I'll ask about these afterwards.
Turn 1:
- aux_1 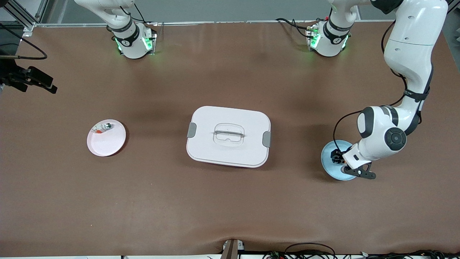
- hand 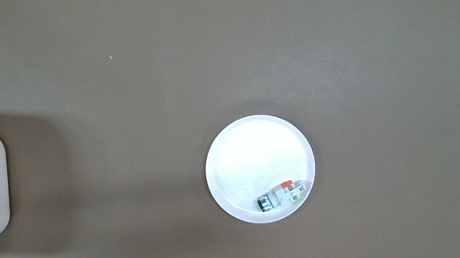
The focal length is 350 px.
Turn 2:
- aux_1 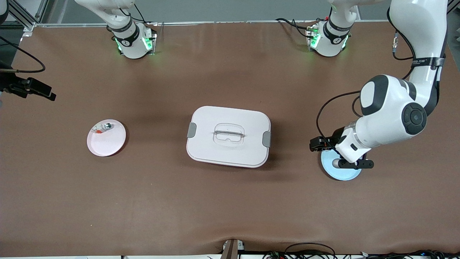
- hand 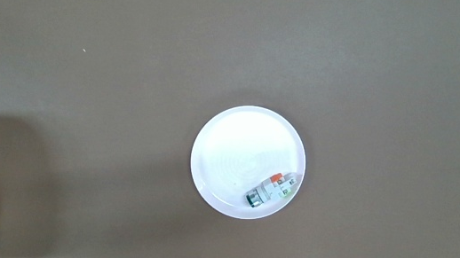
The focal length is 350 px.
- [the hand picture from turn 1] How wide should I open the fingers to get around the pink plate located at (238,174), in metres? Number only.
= 0.181
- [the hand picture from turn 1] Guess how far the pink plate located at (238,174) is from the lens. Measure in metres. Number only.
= 0.580
